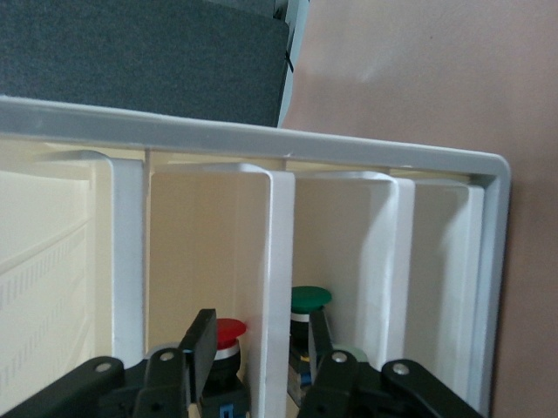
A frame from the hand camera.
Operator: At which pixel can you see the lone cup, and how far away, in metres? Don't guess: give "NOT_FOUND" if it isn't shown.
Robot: NOT_FOUND
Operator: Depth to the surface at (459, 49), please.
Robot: 0.257 m.
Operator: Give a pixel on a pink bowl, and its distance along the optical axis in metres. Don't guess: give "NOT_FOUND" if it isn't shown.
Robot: NOT_FOUND
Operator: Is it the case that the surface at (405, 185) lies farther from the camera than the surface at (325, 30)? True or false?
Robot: False.
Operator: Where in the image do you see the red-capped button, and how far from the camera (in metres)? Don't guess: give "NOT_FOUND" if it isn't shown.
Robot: (229, 336), 0.186 m
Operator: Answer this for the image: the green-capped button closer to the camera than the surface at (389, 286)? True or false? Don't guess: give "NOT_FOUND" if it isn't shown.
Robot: False.
